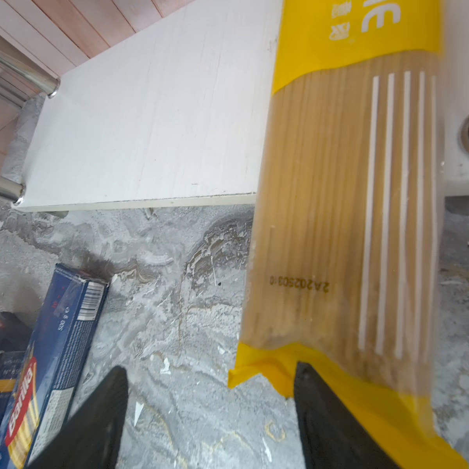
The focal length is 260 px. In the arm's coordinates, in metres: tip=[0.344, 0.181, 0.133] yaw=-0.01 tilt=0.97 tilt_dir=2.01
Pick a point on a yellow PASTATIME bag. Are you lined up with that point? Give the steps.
Yellow PASTATIME bag: pixel (343, 295)
Going straight down, the gripper lands at: (244, 369)
Error right in the image ~ 0.048 m
Error up in the image ~ 0.026 m
Image right, in the arm's axes = (cos(yaw), sin(yaw)) = (cos(-0.01), sin(-0.01)) = (1.000, -0.010)
Image up, in the arm's axes = (-sin(yaw), cos(yaw)) = (0.010, 1.000)
Move = error right * image right + error up * image up = 0.048 * (1.000, -0.010) + 0.026 * (0.010, 1.000) = (0.048, 0.026) m
Target = tip + move = (0.344, 0.181) + (0.048, 0.026) = (0.392, 0.207) m
Length of the move = sqrt(0.048**2 + 0.026**2) = 0.055 m
Lined up (within 0.02 m)? 0.055 >= 0.02, so no
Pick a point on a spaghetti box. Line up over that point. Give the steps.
Spaghetti box: pixel (70, 311)
Going straight down, the gripper lands at: (244, 369)
Error right in the image ~ -0.220 m
Error up in the image ~ 0.039 m
Image right, in the arm's axes = (cos(yaw), sin(yaw)) = (cos(-0.01), sin(-0.01)) = (1.000, -0.010)
Image up, in the arm's axes = (-sin(yaw), cos(yaw)) = (0.010, 1.000)
Move = error right * image right + error up * image up = -0.220 * (1.000, -0.010) + 0.039 * (0.010, 1.000) = (-0.220, 0.041) m
Target = tip + move = (0.344, 0.181) + (-0.220, 0.041) = (0.124, 0.222) m
Length of the move = sqrt((-0.220)**2 + 0.041**2) = 0.224 m
Already lined up (within 0.02 m)? 0.224 >= 0.02, so no
